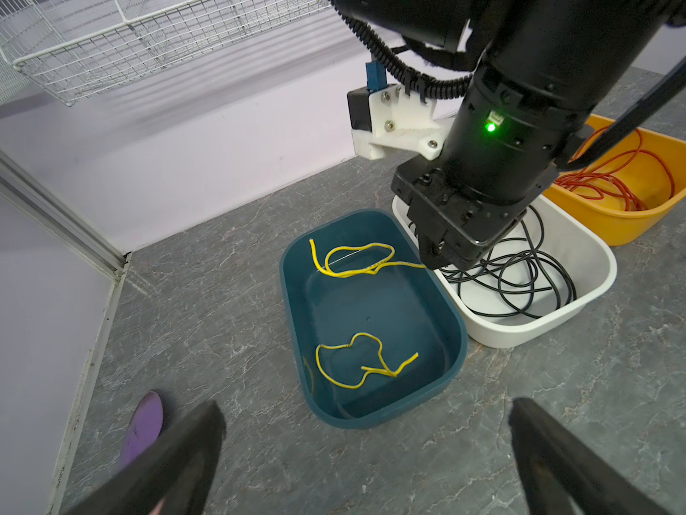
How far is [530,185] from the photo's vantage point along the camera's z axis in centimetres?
14.4

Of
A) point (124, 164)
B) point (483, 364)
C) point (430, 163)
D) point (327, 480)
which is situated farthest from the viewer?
point (124, 164)

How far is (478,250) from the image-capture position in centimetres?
14.3

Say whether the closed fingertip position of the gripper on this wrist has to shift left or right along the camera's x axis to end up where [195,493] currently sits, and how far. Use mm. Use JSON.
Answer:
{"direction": "left", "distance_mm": 47}

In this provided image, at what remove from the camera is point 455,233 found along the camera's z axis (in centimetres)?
14.7

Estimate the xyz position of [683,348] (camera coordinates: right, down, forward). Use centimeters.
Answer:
(33.1, 8.3, 26.1)

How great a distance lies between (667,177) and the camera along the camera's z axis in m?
0.349

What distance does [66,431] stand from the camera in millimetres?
445

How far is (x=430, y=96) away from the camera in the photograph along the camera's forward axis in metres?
0.166

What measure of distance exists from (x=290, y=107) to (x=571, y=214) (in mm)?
498

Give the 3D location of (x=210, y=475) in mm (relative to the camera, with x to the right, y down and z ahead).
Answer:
(-40, 62, 92)

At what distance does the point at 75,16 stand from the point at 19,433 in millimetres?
519

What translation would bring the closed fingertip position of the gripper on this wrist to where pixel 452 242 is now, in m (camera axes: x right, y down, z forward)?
(0.054, -0.057, 0.056)

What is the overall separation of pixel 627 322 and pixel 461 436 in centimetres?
21.1

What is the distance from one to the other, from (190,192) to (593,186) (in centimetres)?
70.7

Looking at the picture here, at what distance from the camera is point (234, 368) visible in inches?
15.22

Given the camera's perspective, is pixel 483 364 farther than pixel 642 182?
No

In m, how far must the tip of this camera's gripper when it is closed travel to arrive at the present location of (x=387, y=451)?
0.230

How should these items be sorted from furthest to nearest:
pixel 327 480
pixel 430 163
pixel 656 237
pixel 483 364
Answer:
pixel 656 237
pixel 483 364
pixel 327 480
pixel 430 163

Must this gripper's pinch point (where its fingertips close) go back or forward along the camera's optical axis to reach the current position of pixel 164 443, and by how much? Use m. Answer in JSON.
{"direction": "back", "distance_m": 0.019}

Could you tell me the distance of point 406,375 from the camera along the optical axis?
316 millimetres

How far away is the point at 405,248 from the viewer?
1.193 ft

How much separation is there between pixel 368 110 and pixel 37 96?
0.564 m

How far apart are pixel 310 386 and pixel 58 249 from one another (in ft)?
1.830

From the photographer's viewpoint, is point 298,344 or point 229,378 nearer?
point 298,344

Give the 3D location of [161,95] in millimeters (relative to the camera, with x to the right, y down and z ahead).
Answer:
(-304, -254, 504)

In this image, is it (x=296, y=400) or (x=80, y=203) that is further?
(x=80, y=203)
